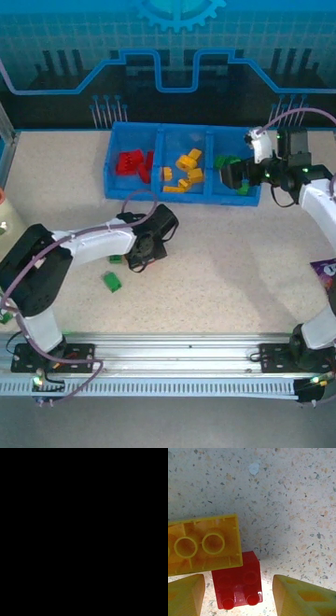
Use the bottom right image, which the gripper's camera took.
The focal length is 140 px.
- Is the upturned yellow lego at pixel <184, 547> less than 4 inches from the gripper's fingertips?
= yep
